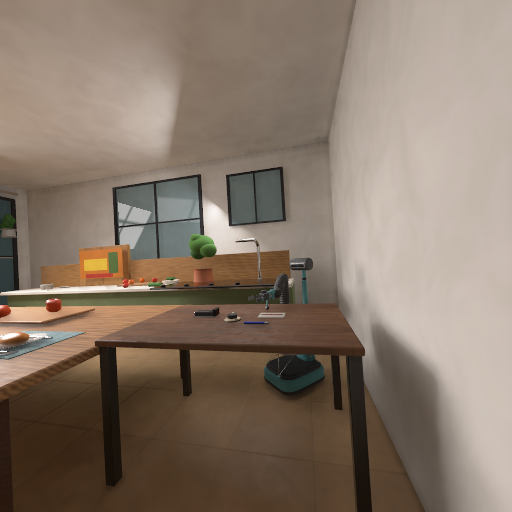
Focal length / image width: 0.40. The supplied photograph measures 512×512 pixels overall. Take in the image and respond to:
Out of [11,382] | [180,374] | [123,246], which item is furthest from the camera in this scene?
[123,246]

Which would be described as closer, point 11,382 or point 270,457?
point 11,382

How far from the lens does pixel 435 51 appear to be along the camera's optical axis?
74.5 centimetres

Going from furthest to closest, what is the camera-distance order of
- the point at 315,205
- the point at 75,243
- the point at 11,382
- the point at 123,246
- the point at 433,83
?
the point at 75,243 → the point at 123,246 → the point at 315,205 → the point at 11,382 → the point at 433,83

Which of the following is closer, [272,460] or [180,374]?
[272,460]

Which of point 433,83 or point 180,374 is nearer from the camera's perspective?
point 433,83

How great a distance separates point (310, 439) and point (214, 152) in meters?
3.86

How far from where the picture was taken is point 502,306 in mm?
548

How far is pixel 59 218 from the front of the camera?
15.546 ft

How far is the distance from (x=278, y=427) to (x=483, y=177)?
180.4 centimetres

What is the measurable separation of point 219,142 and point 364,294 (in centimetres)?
298.2

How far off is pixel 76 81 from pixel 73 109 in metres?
0.50

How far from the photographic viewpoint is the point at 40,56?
6.143 ft

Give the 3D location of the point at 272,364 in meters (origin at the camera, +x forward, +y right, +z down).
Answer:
(2.141, 0.161, 1.059)

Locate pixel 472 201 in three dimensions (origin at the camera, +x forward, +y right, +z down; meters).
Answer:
(0.624, 0.616, -0.155)

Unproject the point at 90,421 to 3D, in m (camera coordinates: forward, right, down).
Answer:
(1.750, -1.321, 1.321)

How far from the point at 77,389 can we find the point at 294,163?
404.7 centimetres

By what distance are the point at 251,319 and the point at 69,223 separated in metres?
5.22

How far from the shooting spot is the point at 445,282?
768 mm

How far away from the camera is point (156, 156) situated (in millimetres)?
3718

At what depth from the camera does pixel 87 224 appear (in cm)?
457.4

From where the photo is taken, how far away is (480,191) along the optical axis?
59.4 centimetres

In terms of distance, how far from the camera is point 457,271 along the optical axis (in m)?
0.70
